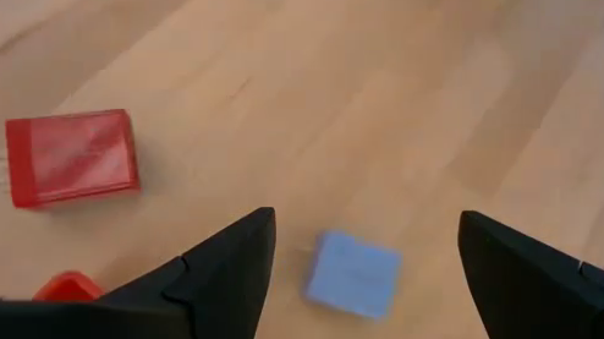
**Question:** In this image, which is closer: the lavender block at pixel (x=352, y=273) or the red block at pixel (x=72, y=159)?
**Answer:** red block

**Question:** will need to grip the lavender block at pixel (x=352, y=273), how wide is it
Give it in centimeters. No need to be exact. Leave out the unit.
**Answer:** 6

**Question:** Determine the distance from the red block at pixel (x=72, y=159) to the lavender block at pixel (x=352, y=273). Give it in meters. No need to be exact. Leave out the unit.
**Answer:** 0.17

